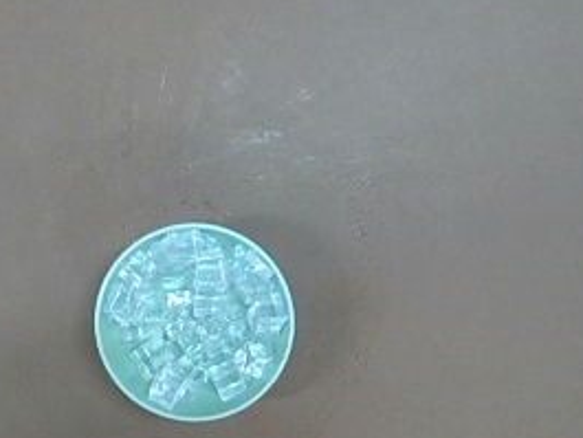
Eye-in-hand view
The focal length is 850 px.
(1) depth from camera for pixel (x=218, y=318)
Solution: 585 millimetres
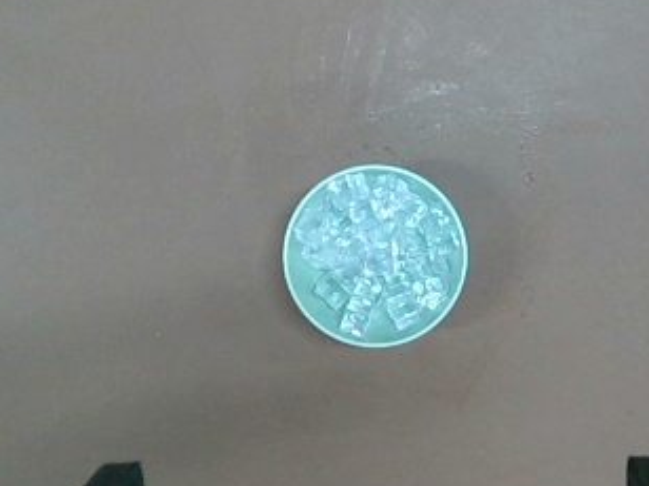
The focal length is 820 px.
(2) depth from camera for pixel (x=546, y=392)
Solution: 647 millimetres
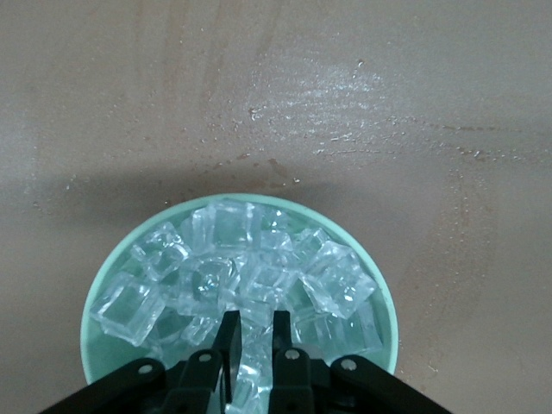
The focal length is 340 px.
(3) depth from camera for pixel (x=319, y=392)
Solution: 106 millimetres
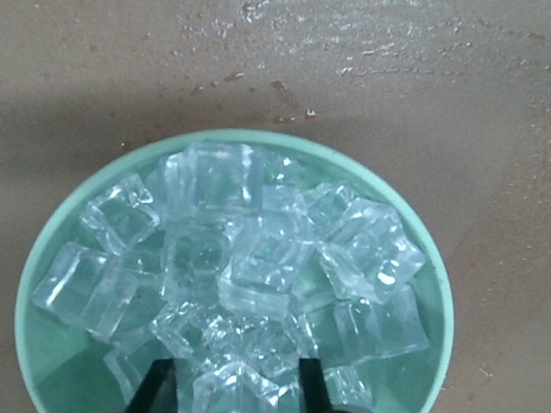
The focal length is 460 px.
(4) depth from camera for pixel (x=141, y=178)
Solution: 128 millimetres
